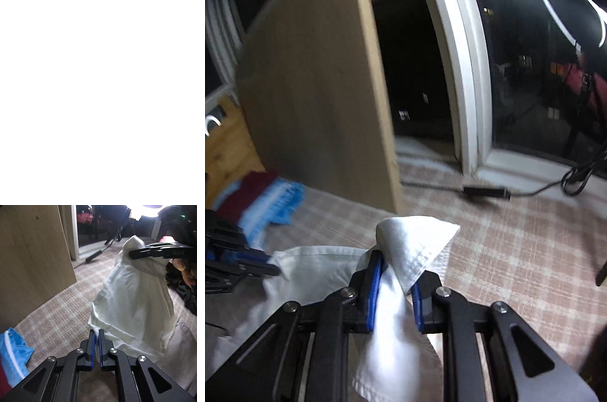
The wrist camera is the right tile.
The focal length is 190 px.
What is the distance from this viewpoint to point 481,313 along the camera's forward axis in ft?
0.221

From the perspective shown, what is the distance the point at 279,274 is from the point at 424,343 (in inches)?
8.25

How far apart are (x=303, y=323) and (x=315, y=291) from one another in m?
0.152

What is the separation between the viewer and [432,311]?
6.9cm

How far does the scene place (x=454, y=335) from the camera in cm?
5.1

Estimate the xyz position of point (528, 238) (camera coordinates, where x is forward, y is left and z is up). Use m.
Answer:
(0.218, -0.170, -0.049)

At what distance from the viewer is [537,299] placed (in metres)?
0.163

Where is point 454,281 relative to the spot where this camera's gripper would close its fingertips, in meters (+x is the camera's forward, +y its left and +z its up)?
(0.077, -0.065, -0.053)

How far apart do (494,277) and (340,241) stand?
0.742 ft

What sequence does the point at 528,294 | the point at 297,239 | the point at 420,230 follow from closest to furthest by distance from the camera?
the point at 420,230 → the point at 528,294 → the point at 297,239

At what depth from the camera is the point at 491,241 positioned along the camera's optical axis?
230 mm

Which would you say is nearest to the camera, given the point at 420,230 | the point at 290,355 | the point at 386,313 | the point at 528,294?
the point at 290,355

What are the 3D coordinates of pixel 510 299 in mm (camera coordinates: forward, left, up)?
(174, -123, -111)

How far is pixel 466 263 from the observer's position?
217 mm

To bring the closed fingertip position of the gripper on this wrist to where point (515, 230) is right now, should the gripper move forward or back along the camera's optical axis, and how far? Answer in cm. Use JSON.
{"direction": "forward", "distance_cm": 10.4}

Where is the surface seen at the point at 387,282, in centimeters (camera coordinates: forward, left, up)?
(9.2, 0.9, -4.3)

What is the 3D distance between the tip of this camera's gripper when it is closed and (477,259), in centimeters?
13.6

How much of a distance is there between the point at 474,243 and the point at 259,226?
390 mm

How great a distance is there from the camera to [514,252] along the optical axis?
0.211m

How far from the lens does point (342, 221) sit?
0.306 m

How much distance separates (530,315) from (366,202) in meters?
0.307

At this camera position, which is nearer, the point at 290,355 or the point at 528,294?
the point at 290,355

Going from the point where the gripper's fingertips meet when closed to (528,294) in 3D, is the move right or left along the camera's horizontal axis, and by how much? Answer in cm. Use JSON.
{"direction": "right", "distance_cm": 15.6}

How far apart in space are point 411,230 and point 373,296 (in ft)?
0.155

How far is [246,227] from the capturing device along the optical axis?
0.284 meters

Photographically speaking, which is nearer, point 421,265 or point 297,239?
point 421,265
